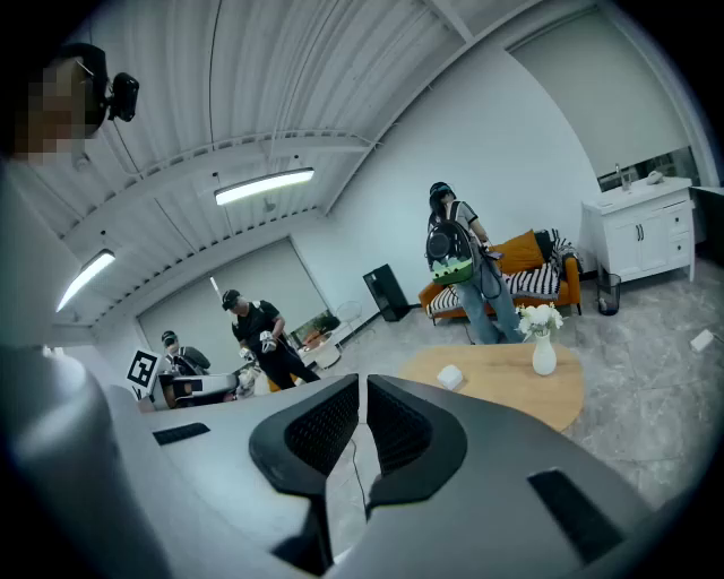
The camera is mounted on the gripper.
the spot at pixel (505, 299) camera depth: 3.5 ft
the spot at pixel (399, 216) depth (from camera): 8.1 ft
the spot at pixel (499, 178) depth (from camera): 4.3 ft
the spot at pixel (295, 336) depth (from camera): 10.2 ft
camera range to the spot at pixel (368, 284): 10.5 ft
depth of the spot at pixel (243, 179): 5.3 ft
